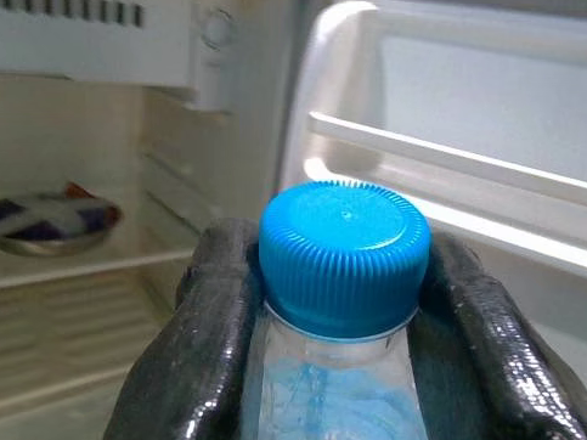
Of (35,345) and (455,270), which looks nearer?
(455,270)

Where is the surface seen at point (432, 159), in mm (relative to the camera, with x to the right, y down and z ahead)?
(96, -41, 339)

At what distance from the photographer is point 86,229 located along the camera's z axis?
0.575 meters

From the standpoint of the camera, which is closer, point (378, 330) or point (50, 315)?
point (378, 330)

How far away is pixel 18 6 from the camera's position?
0.411m

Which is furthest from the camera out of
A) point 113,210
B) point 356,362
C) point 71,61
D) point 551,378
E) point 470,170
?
point 113,210

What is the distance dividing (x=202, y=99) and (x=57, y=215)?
0.754ft

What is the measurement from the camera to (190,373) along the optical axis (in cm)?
5.9

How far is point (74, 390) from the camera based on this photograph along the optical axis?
59.8cm

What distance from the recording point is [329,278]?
7.5 cm

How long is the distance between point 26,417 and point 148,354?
2.050ft

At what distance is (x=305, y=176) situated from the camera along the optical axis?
1.287 ft

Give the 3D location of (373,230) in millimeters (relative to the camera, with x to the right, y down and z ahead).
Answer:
(14, 2, 83)

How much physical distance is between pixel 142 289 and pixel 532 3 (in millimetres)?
654

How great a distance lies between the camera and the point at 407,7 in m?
0.393

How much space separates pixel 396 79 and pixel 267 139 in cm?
16.0

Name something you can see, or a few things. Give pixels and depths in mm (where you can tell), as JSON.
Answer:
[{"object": "blue cap", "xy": [342, 257], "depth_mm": 75}, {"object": "clear water bottle", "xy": [334, 433]}]

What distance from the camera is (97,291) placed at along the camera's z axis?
2.500ft
